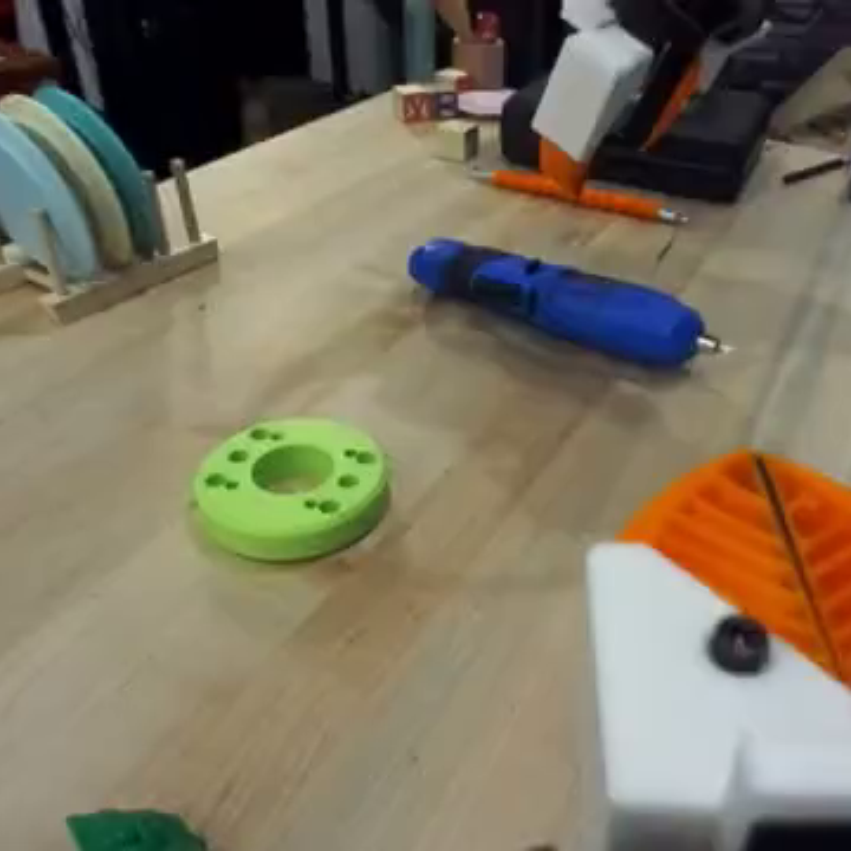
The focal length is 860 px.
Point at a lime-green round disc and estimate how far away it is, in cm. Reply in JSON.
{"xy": [291, 481], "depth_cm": 42.5}
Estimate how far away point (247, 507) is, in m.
0.39
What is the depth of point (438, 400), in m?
0.50
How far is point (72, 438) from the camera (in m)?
0.45
